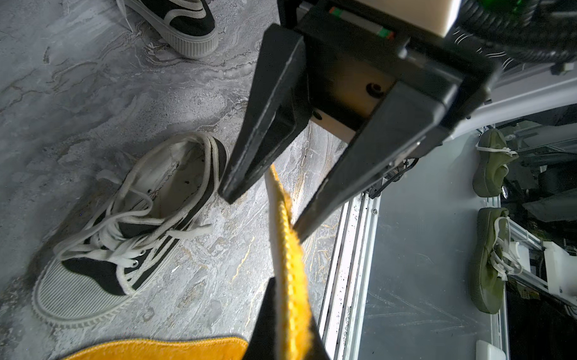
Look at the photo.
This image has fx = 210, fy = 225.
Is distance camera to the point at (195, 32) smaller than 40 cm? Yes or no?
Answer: yes
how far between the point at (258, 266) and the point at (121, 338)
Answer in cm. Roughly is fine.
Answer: 17 cm
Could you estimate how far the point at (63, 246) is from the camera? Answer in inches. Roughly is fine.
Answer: 8 in
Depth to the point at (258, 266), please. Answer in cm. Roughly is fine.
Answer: 33 cm
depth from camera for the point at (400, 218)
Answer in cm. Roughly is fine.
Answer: 48 cm
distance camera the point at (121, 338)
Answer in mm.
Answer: 254 mm
